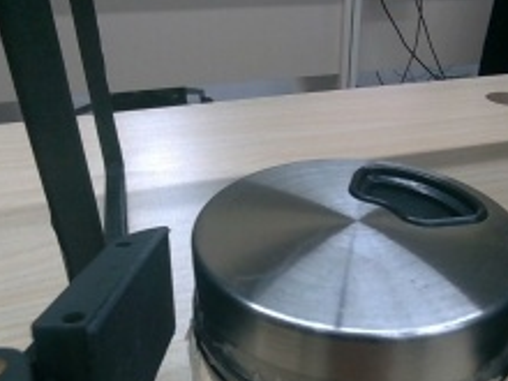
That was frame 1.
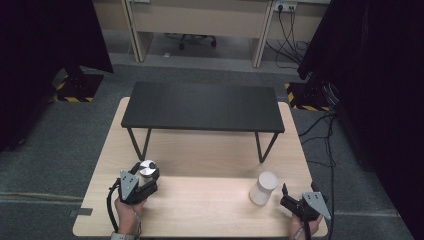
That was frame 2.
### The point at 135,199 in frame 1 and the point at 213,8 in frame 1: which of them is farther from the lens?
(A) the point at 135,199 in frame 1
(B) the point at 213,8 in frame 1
B

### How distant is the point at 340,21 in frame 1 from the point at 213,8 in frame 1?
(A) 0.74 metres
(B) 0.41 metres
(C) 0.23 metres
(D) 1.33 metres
B

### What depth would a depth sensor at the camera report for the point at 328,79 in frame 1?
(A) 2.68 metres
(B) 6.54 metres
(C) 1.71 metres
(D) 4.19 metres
C

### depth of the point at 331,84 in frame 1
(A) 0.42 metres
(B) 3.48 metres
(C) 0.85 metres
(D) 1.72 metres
D

